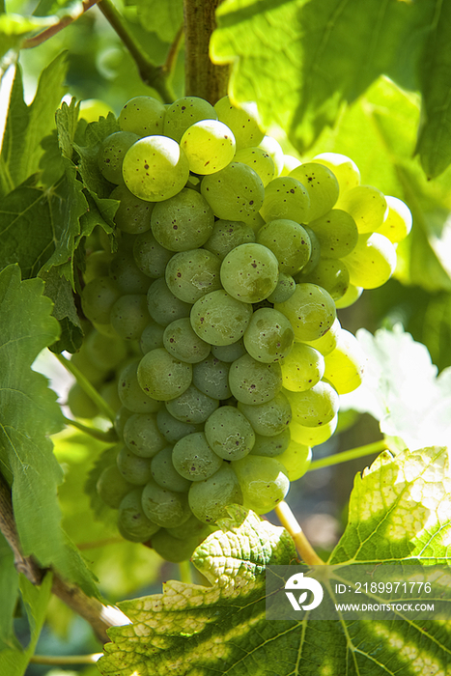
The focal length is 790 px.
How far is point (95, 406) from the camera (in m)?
0.28
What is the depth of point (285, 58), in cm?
20.3
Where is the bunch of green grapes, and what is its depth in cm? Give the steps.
Pixel: (225, 313)
Edges: (186, 556), (252, 108)
Apparent size = sqrt((252 - 186)^2 + (556 - 108)^2) = 453 px
Actual size ≈ 12.0 cm
Distance = focal length * actual size / apparent size = 790 * 12.0 / 453 = 20.9 cm
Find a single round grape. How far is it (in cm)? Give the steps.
Pixel: (155, 168)
Edges: (124, 178), (186, 159)
Apparent size = sqrt((186 - 124)^2 + (178 - 159)^2) = 65 px
Actual size ≈ 1.6 cm
Distance = focal length * actual size / apparent size = 790 * 1.6 / 65 = 19.4 cm
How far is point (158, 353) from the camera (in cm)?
21.1
